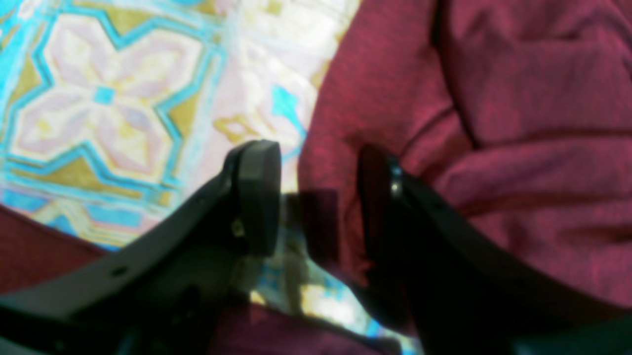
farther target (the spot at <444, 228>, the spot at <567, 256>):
spot at <567, 256>
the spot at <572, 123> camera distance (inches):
4.8
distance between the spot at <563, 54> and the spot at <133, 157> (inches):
7.7
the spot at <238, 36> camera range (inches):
4.8
